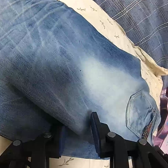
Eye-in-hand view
Query: Could you estimate how far the blue plaid cloth located at (145, 15) is from the camera?
Result: Approximately 33.1cm
Query: Could you estimate how far the surface at (17, 134) is from the camera?
Result: Approximately 7.6cm
Query: Could you estimate how far the surface at (13, 110) is from the camera?
Result: Approximately 7.5cm
Query: Could you estimate how far the surface at (45, 116) is from the camera?
Result: Approximately 9.2cm
Query: Could you estimate how far the surface at (61, 126) is from the camera?
Result: Approximately 8.9cm
